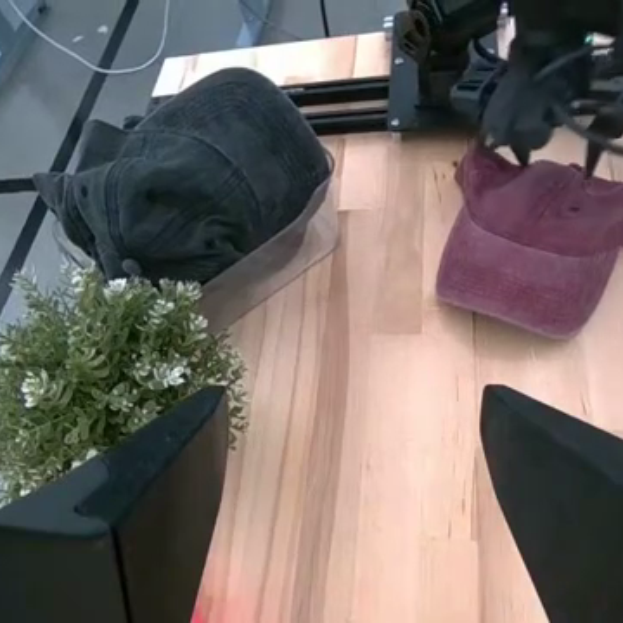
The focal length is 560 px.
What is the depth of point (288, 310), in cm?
57.6
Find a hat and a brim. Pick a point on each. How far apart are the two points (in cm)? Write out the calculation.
Hat: at (547, 224), depth ≈ 50.1 cm
Brim: at (535, 288), depth ≈ 48.2 cm
Offset across the image ≈ 6.1 cm
Depth offset = 50.1 - 48.2 = 1.9 cm
Straight-line distance = √(offset across the image² + depth offset²) = √(6.1² + 1.9²) = 6.4 cm
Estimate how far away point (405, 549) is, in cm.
44.1
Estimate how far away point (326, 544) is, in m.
0.46
